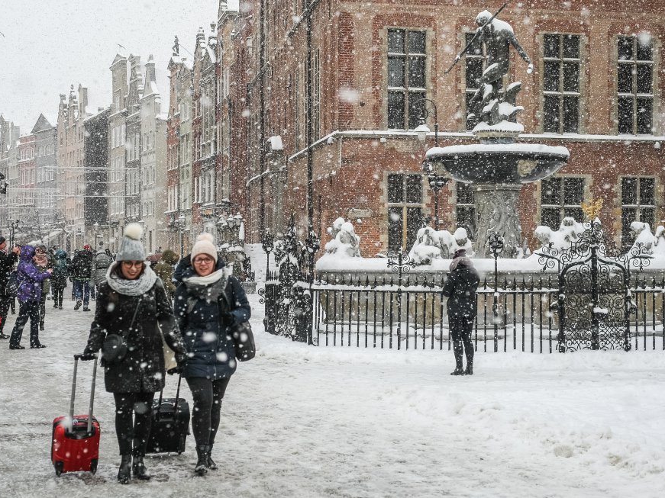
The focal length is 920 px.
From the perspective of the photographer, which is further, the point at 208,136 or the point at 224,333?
the point at 208,136

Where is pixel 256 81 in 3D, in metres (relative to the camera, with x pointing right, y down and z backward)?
(-3.57, -7.93, -43.26)

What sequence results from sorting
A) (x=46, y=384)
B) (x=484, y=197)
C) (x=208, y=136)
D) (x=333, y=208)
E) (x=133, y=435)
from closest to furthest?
(x=133, y=435) → (x=46, y=384) → (x=484, y=197) → (x=333, y=208) → (x=208, y=136)

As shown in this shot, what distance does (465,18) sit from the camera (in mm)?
27612

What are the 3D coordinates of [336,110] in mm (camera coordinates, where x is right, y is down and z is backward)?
(112, -4082, -27114)

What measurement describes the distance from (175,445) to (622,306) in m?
9.91

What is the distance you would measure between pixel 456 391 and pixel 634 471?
3.29m

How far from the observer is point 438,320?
54.1 feet

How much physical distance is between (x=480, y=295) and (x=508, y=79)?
13.3m

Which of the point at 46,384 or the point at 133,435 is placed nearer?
the point at 133,435

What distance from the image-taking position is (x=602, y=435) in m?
7.83

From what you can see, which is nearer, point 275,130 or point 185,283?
point 185,283

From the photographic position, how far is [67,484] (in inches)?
256

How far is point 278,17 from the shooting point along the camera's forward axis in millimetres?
37876

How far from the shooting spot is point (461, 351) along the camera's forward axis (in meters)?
12.0

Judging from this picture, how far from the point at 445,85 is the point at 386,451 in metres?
21.2

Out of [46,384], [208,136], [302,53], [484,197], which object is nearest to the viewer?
[46,384]

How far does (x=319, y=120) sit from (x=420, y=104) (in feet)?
11.8

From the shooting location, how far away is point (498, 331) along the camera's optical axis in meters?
16.3

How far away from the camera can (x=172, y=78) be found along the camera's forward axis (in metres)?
69.4

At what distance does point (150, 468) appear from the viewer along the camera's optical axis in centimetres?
699

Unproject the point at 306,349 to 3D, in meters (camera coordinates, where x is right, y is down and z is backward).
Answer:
(-0.40, 1.57, -14.30)

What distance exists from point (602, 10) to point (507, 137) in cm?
1373
